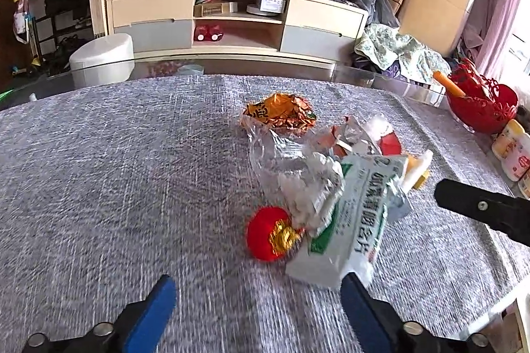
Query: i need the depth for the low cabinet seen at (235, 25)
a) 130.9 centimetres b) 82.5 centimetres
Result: a
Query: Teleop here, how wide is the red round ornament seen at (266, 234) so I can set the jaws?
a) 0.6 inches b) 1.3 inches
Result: b
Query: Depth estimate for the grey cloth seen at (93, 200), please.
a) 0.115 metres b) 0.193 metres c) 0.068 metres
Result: b
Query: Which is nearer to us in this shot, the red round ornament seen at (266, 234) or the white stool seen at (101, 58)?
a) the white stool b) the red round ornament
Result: b
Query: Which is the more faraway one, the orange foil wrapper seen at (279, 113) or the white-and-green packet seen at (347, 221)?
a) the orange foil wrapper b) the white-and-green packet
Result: a
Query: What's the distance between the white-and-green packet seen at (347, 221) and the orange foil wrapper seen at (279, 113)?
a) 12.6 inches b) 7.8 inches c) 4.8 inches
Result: c
